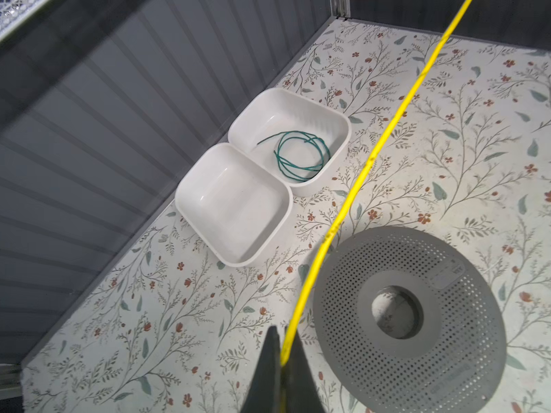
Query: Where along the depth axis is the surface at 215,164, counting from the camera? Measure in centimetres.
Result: About 51.4 centimetres.
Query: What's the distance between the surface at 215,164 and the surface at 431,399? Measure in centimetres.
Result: About 48.6 centimetres.
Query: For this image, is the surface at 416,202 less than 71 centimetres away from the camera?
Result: Yes.
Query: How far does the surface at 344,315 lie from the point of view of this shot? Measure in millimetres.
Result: About 286 millimetres.
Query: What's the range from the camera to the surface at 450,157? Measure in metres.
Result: About 0.384 metres.
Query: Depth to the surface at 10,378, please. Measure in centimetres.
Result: About 52.2 centimetres.
